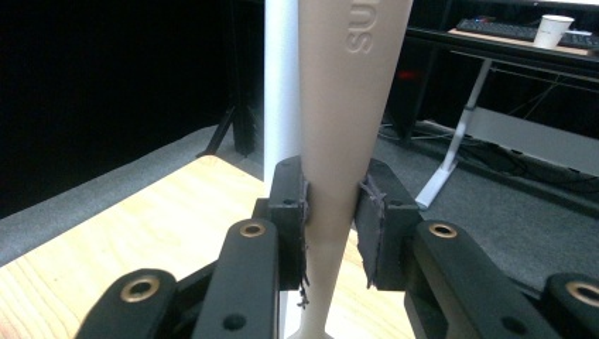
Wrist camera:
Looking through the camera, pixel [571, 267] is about 45.4 in away.
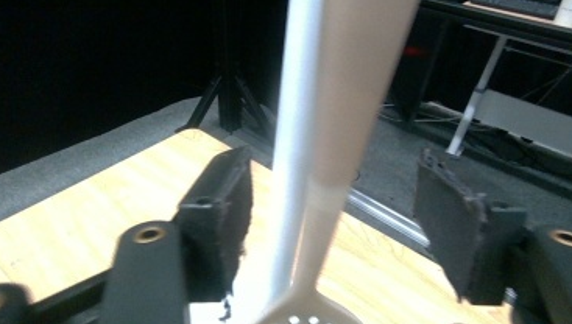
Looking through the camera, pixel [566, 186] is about 58.0 in away.
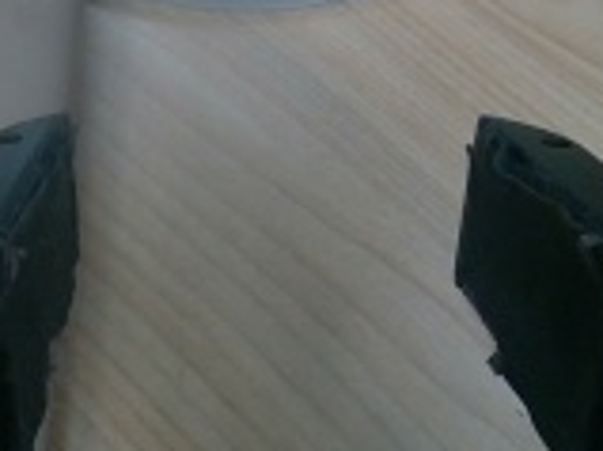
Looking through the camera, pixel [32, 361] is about 3.2 in away.
